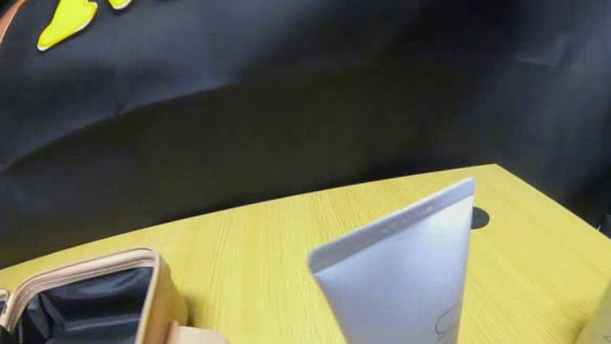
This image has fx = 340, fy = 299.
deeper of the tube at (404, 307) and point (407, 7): point (407, 7)
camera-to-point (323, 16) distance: 14.1in
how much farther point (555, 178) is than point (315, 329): 8.1in
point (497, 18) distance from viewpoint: 14.2in
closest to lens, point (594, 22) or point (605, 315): point (605, 315)
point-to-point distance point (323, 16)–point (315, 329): 14.5in
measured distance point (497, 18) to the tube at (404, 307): 18.1in
